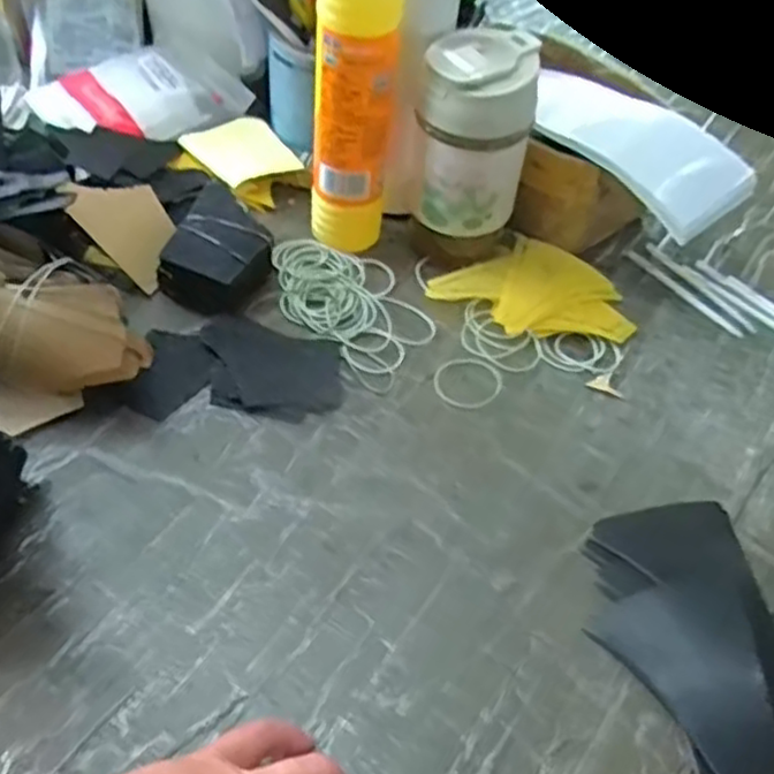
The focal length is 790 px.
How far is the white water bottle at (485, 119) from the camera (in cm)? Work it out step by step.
Endpoints: (485, 27), (463, 238)
Real size ≈ 14.9 cm
Size in the image = √((485 - 463)² + (238 - 27)²) = 212 px
Depth = focal length × real size / size in the image = 790 × 14.9 / 212 = 55.5 cm
